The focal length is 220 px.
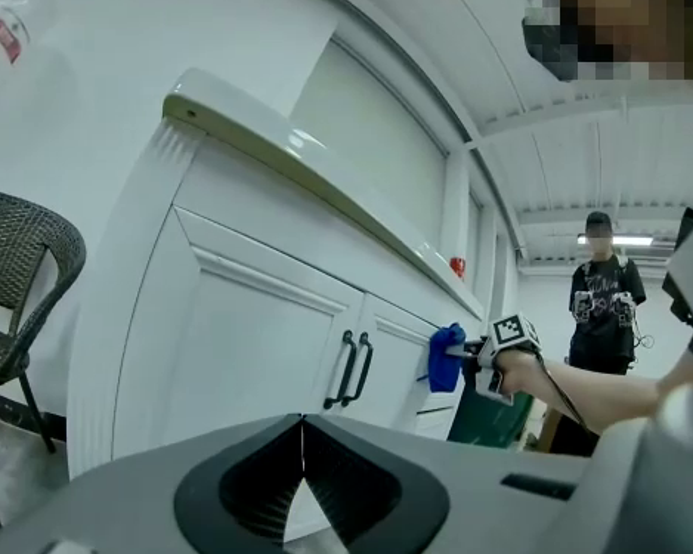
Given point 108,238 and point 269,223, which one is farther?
point 269,223

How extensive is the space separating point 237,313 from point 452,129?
8.121 ft

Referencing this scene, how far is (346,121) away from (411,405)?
146.3 cm

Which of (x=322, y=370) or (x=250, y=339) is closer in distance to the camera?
(x=250, y=339)

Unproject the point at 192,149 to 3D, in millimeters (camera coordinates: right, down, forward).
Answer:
(-155, -141, 188)

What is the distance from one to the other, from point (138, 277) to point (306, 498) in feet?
1.410

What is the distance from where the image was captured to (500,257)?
293.8cm

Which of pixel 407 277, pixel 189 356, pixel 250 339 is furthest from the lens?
pixel 407 277

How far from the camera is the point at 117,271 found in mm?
139

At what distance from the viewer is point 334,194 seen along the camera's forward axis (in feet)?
0.955

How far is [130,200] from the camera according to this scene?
148mm

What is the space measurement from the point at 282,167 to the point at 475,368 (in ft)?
1.617

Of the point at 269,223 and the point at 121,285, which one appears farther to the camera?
the point at 269,223

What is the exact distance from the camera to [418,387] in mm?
499

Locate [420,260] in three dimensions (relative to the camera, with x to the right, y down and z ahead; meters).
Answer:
(0.145, -0.033, 0.441)

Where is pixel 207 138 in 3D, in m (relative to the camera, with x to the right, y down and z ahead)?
(-0.145, -0.159, 0.199)

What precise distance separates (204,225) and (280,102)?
3.256ft

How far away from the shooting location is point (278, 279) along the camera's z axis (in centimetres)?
25.8

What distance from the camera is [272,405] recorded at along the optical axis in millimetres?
247

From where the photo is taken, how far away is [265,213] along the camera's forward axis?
247 mm

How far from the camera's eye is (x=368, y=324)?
36.9cm

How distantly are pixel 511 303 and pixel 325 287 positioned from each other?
12.448 feet

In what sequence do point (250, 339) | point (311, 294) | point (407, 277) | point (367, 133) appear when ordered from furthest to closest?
point (367, 133) → point (407, 277) → point (311, 294) → point (250, 339)
